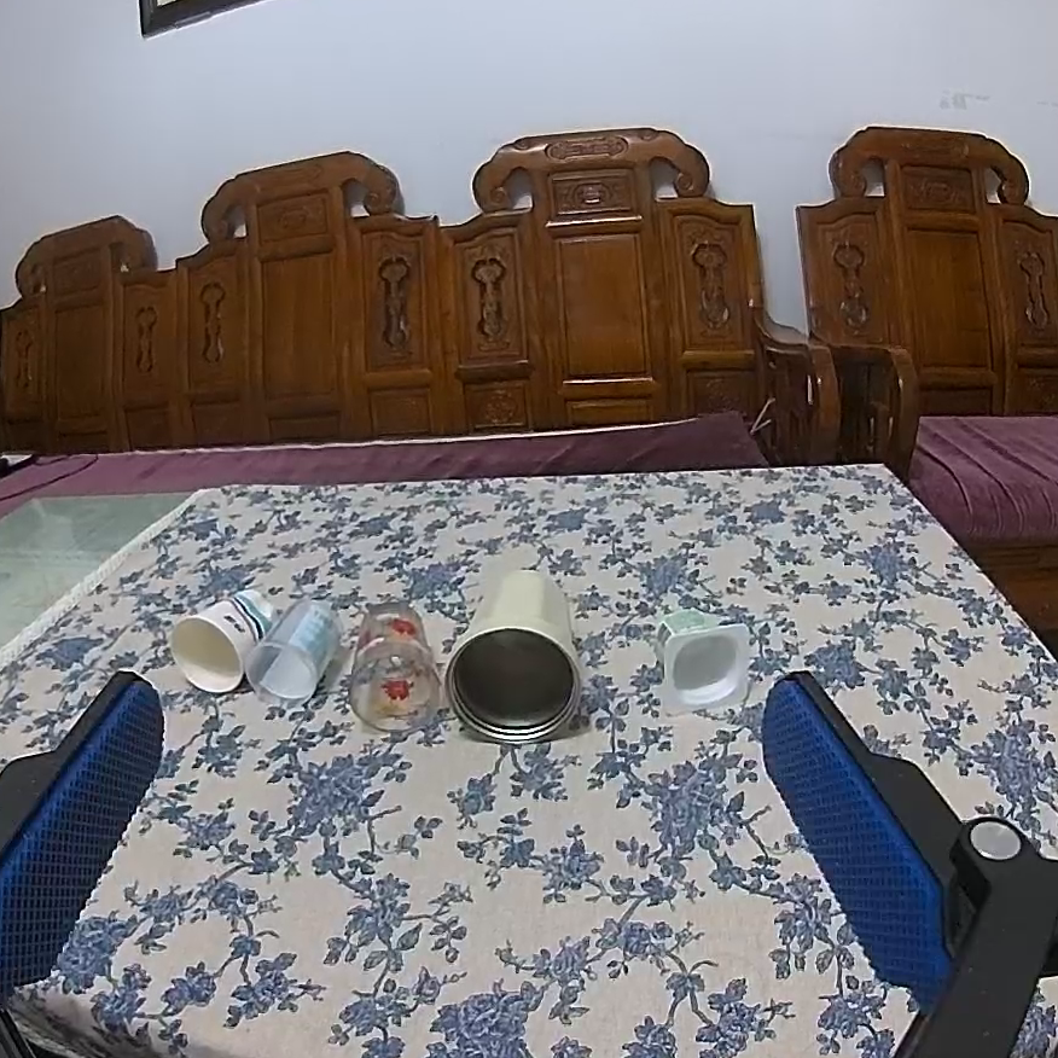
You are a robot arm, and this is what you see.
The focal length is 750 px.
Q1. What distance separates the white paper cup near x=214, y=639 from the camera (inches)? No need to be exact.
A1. Around 23in.

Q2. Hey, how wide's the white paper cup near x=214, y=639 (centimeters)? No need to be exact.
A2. Around 6cm.

